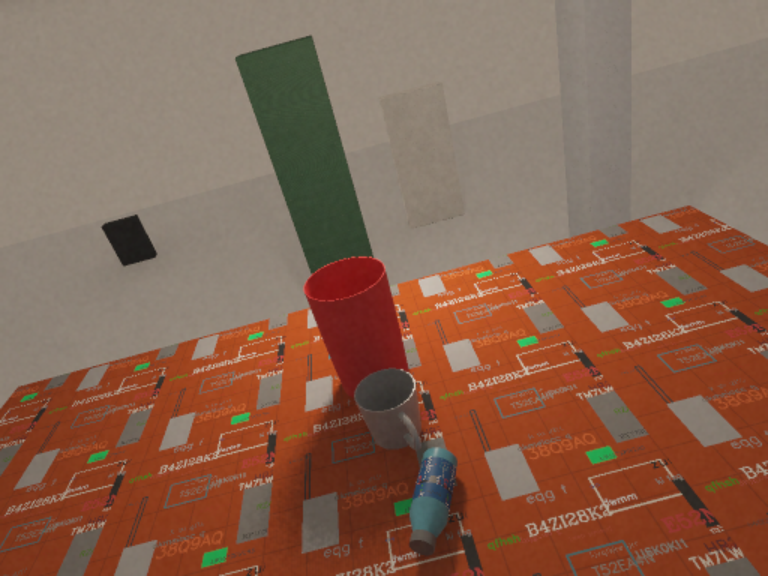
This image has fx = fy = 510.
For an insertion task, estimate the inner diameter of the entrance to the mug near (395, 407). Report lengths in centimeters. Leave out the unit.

8.8

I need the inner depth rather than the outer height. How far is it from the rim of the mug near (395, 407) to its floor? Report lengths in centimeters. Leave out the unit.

8.2

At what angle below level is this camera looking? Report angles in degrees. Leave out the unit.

29

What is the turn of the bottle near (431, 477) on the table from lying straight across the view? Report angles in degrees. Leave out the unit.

74

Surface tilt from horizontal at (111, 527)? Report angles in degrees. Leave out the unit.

0

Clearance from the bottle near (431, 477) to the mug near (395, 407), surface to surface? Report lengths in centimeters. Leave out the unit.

1.1

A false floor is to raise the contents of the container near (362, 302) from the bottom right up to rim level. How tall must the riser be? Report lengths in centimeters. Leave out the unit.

20.1

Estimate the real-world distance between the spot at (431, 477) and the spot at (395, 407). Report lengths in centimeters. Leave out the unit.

10.9

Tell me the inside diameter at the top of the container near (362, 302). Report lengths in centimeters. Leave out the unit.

13.0

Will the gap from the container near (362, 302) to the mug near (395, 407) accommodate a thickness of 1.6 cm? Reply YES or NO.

YES

